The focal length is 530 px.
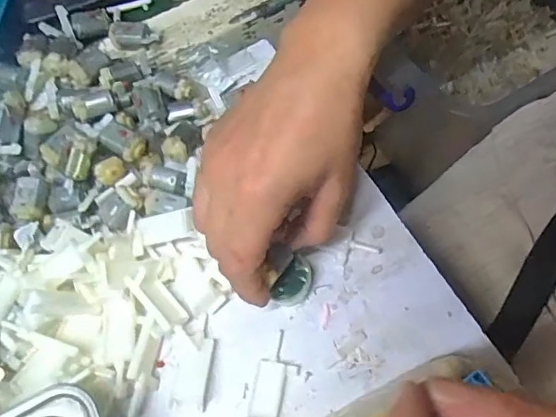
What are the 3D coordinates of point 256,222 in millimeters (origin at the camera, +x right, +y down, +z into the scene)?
(-10, 7, 256)

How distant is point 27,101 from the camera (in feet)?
1.27

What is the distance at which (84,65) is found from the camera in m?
0.38

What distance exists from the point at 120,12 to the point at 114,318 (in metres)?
0.26

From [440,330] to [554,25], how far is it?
90.8cm

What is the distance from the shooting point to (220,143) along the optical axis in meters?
0.28

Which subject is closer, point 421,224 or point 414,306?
point 414,306

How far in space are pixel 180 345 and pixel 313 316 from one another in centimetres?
8.2

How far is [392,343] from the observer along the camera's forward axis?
1.023ft

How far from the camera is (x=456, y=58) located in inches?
37.42

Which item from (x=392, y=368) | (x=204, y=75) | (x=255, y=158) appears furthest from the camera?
(x=204, y=75)

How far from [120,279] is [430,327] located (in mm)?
187

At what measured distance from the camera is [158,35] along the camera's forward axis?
0.41 meters

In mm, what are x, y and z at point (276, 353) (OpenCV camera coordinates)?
(-1, 87, 314)

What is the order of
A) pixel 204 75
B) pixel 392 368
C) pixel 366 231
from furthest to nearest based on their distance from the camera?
pixel 204 75, pixel 366 231, pixel 392 368

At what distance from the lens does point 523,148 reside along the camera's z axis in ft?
1.32

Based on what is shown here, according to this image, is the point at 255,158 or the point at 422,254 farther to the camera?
the point at 422,254

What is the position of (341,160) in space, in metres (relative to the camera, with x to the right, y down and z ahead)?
(0.033, -0.025, 0.270)

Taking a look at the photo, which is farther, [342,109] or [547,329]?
[547,329]

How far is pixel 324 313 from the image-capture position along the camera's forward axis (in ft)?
1.06

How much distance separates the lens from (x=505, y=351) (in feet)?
1.16

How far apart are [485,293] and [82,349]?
0.894 ft
